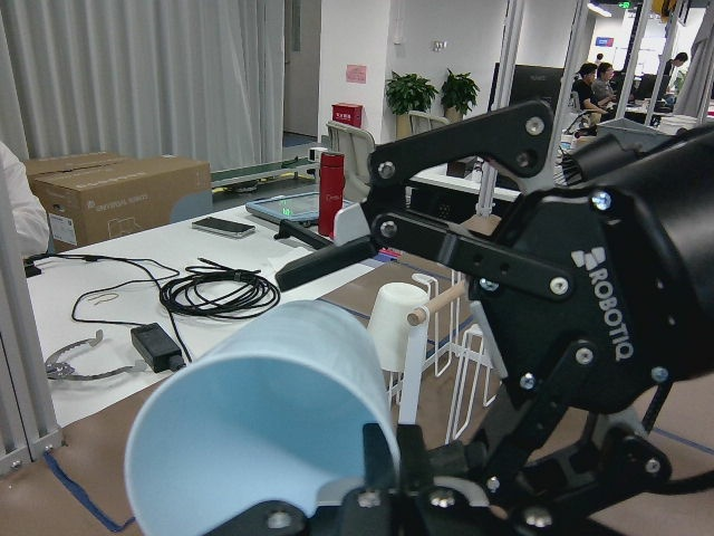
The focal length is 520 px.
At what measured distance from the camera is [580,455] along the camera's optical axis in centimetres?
19.6

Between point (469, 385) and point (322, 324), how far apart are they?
56.3 centimetres

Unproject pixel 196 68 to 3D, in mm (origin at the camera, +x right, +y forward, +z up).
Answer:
(-1242, 3946, 1537)

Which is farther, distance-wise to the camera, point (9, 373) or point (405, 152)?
point (9, 373)

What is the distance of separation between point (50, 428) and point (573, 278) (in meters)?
0.548

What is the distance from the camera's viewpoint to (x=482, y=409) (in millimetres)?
651

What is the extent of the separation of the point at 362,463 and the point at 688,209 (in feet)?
0.434

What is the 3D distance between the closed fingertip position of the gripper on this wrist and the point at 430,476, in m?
0.035

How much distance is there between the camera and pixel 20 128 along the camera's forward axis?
306.7 cm

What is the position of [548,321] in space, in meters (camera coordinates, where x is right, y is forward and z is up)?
(0.064, 0.175, -0.017)

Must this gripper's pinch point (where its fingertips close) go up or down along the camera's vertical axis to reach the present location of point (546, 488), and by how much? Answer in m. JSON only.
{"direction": "down", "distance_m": 0.027}

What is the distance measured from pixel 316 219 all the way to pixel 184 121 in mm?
2982

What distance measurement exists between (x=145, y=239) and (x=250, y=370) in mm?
1222

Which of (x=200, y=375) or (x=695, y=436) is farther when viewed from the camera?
(x=695, y=436)

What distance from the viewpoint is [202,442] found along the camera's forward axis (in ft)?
0.570

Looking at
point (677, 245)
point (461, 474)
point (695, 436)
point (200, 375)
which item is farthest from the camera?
point (695, 436)

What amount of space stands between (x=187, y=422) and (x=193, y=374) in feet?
0.051

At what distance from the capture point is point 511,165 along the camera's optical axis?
0.547ft

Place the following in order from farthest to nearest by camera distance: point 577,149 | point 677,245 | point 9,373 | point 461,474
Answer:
1. point 9,373
2. point 577,149
3. point 461,474
4. point 677,245

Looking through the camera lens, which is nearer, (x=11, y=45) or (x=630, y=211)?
(x=630, y=211)

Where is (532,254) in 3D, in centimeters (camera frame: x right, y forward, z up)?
(5.7, 17.1, 0.5)

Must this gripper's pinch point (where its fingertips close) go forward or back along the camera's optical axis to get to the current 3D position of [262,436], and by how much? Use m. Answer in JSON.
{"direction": "forward", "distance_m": 0.037}

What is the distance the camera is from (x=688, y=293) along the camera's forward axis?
15.0 centimetres

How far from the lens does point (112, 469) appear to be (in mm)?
522

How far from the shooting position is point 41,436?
1.706 feet

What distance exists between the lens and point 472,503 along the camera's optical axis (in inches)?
4.47

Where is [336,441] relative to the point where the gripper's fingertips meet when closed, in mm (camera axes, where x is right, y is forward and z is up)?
(-21, 36, -8)
